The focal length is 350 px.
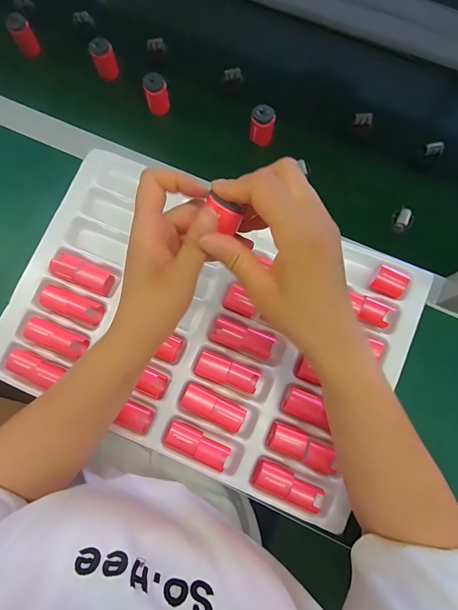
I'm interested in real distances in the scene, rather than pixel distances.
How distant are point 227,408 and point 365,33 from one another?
622mm

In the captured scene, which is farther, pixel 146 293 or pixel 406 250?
pixel 406 250

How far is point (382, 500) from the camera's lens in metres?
0.30

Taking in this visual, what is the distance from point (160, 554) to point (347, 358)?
7.33 inches

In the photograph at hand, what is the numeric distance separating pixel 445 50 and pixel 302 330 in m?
0.58

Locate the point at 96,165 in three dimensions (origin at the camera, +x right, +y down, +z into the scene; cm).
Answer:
(-17.3, -17.8, 46.0)

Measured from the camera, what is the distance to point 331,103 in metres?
0.63

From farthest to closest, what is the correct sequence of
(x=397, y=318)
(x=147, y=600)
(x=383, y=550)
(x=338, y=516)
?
(x=397, y=318) → (x=338, y=516) → (x=383, y=550) → (x=147, y=600)

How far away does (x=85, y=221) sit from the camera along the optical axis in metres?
0.45

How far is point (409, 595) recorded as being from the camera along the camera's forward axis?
0.790 feet

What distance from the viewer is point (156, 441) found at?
37.6 cm

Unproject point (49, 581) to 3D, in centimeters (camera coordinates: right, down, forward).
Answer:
(-10.3, 15.9, 18.0)

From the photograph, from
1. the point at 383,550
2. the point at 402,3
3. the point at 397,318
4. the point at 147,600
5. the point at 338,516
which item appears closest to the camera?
the point at 147,600

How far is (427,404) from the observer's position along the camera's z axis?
2.154 ft

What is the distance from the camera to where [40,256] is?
43.0cm

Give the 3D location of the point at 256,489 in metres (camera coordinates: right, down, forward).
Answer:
(0.030, 0.204, 0.367)

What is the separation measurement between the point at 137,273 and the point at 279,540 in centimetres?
48.2

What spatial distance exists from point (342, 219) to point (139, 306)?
19.34 inches

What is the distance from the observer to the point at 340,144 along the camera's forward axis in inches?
25.03

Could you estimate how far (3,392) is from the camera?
1.489 feet

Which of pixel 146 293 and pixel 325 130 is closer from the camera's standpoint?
pixel 146 293

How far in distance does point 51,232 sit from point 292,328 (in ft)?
1.15

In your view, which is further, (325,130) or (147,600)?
(325,130)
